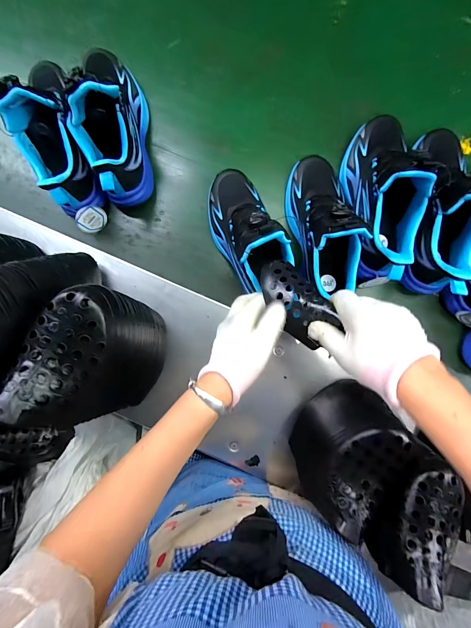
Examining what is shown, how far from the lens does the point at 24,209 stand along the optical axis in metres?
0.558

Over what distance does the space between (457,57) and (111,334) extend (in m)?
0.723

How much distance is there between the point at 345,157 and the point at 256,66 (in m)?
0.221

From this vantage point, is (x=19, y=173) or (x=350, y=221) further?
(x=19, y=173)

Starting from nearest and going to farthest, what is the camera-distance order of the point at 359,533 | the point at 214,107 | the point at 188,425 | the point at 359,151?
the point at 188,425 < the point at 359,533 < the point at 359,151 < the point at 214,107

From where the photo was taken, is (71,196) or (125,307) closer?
(125,307)

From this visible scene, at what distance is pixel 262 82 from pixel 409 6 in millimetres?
288

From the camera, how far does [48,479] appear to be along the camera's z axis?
55.9 cm

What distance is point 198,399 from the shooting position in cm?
30.4

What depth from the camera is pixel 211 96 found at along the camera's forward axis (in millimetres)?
533

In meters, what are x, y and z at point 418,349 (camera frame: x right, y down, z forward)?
(0.164, 0.032, 0.277)

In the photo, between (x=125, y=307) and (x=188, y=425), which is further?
(x=125, y=307)

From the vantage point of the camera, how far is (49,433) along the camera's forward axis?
53.8 centimetres

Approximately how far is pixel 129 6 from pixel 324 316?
640mm

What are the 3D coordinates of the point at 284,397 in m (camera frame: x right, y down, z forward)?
(0.090, 0.153, 0.567)

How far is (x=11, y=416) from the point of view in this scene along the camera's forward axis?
0.916 ft

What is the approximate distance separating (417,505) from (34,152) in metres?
0.699

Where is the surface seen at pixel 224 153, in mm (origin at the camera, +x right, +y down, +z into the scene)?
(-20, -283, 541)

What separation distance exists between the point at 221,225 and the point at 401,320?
0.296m

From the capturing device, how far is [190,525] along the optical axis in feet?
1.198

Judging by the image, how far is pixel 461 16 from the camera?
21.09 inches

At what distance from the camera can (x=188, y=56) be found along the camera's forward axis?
1.746ft

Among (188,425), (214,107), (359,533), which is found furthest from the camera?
(214,107)
